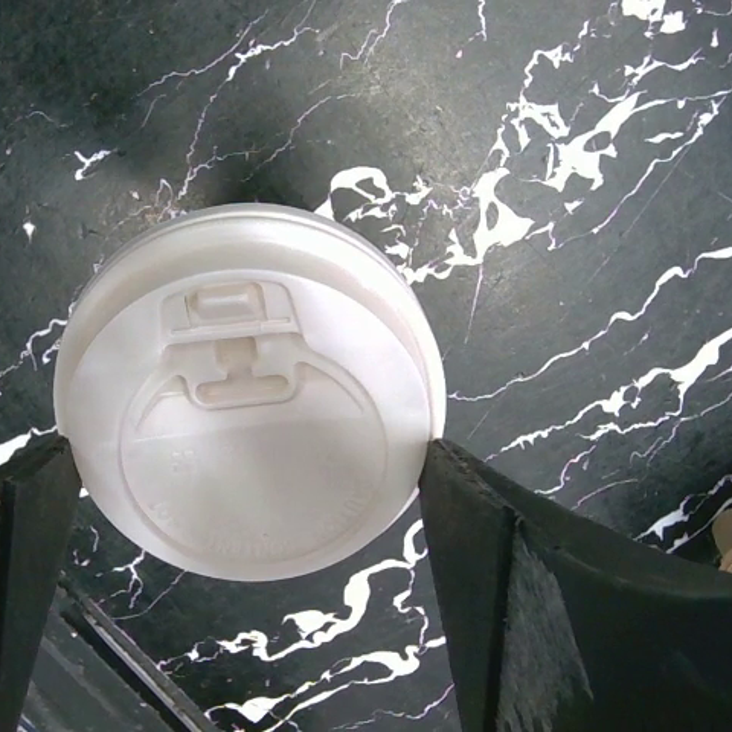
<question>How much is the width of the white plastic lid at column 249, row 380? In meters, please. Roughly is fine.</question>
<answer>0.08m</answer>
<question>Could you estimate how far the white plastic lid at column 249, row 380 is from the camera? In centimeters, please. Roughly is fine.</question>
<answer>13cm</answer>
